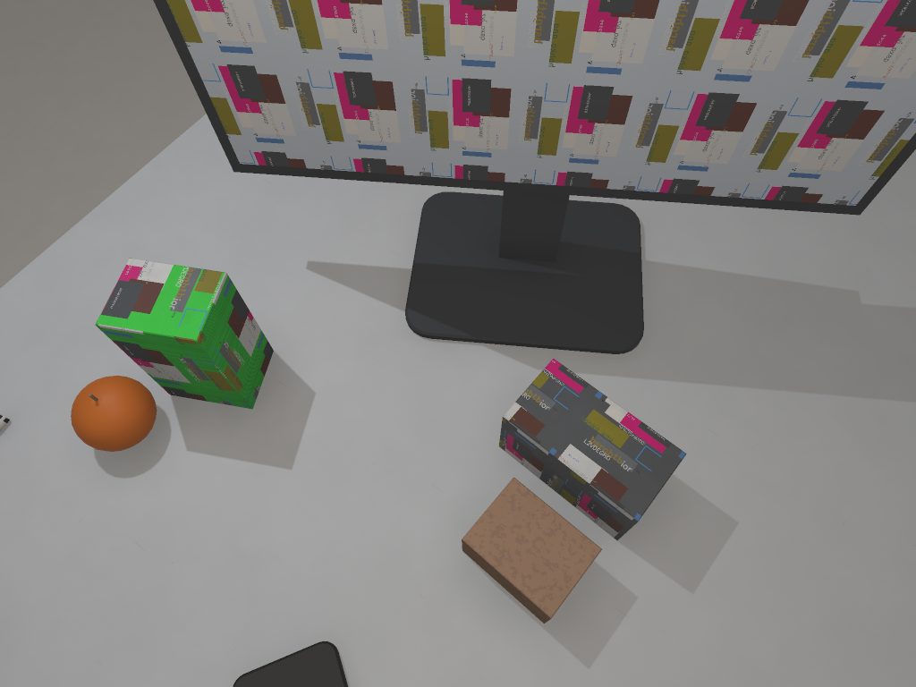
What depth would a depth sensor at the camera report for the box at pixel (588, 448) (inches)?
18.1 inches.
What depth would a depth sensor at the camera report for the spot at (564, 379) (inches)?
19.1 inches.
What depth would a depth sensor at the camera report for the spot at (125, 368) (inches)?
22.7 inches.
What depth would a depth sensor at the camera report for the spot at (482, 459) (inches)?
20.9 inches.
